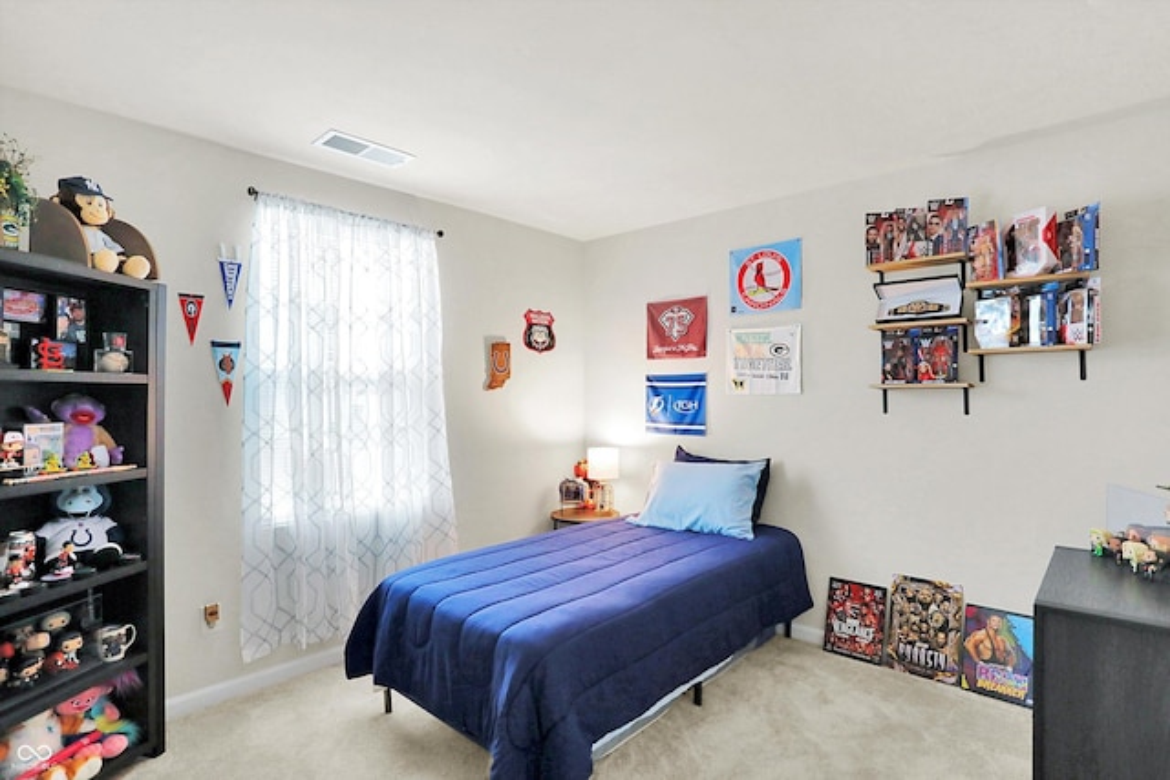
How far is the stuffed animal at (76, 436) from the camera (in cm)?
218.8
